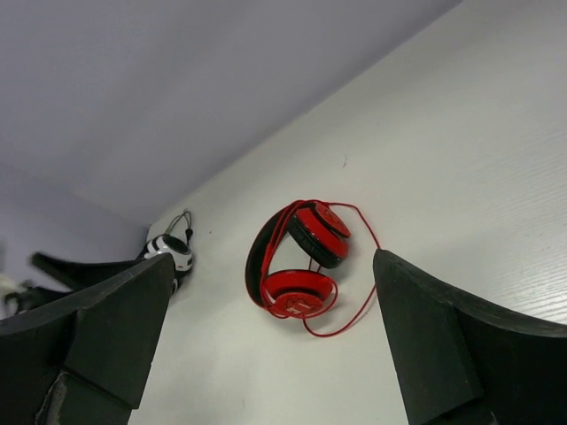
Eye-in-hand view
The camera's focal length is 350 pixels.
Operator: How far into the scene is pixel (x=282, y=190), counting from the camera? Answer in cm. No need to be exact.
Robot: 64 cm.
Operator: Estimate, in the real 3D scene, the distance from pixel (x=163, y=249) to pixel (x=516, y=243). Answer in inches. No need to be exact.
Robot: 23 in.
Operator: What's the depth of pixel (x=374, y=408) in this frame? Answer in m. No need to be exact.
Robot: 0.36 m.
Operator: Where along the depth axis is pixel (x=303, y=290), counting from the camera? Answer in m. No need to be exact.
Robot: 0.41 m.
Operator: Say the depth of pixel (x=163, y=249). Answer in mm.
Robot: 687 mm.
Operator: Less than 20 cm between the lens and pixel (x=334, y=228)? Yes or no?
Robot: No.
